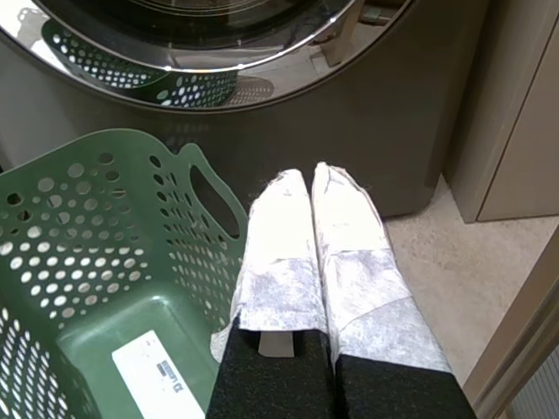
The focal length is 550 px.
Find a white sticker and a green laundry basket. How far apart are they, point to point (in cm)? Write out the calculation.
White sticker: pixel (170, 409), depth ≈ 71.9 cm
Green laundry basket: pixel (83, 255), depth ≈ 73.3 cm
Gap across the image ≈ 23.4 cm
Depth gap = 73.3 - 71.9 = 1.4 cm
Distance = sqrt(gap across the image^2 + depth gap^2) = sqrt(23.4^2 + 1.4^2) = 23.4 cm
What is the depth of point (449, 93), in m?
0.70
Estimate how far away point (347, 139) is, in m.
0.74
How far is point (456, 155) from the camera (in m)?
0.86
